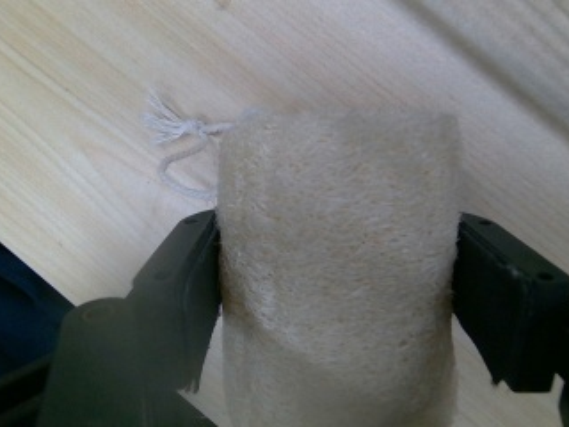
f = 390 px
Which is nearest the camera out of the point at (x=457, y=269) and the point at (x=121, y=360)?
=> The point at (x=121, y=360).
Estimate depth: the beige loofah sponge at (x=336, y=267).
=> 7.8cm.
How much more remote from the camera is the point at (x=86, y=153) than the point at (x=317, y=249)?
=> 8.5cm.
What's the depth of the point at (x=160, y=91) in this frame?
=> 14.6cm.
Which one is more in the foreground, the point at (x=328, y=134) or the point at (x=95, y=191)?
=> The point at (x=328, y=134).
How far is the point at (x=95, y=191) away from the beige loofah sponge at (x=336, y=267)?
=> 12.9cm.
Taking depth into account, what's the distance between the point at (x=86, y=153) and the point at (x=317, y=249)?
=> 12.8cm.
